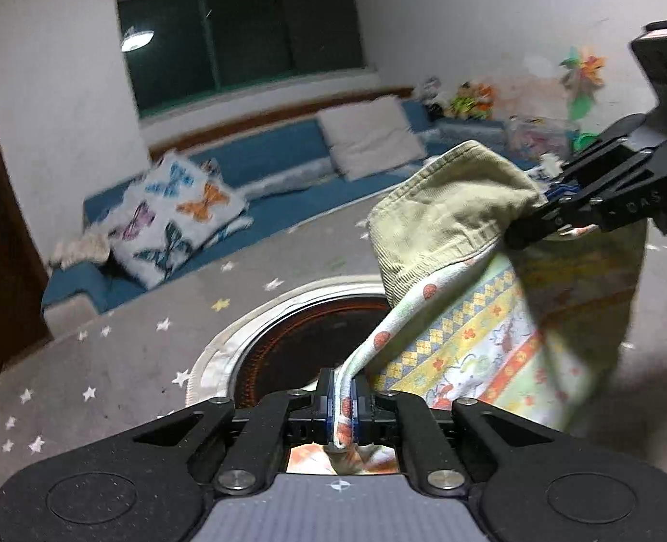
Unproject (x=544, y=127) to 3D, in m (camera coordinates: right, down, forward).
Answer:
(1.160, -0.817, 1.622)

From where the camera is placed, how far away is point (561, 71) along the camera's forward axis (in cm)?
151.0

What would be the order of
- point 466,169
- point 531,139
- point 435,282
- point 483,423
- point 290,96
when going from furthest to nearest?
point 290,96, point 531,139, point 466,169, point 435,282, point 483,423

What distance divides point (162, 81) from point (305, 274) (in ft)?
7.866

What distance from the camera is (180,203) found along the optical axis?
1.421 metres

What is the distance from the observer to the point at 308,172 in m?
2.008

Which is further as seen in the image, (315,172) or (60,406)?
(315,172)

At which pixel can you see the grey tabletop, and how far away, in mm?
(99, 376), 353 mm

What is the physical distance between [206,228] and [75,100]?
105.0 centimetres

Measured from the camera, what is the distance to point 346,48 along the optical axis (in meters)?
2.719

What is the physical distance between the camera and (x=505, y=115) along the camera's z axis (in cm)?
201.1

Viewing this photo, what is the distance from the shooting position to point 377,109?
6.668 feet

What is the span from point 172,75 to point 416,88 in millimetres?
1858

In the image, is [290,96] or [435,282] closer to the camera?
[435,282]

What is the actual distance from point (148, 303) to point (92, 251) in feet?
3.320

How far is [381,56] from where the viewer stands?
2.674m

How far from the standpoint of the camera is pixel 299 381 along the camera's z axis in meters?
0.318

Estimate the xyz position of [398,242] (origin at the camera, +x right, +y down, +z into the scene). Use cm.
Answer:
(3.6, -1.6, 19.7)
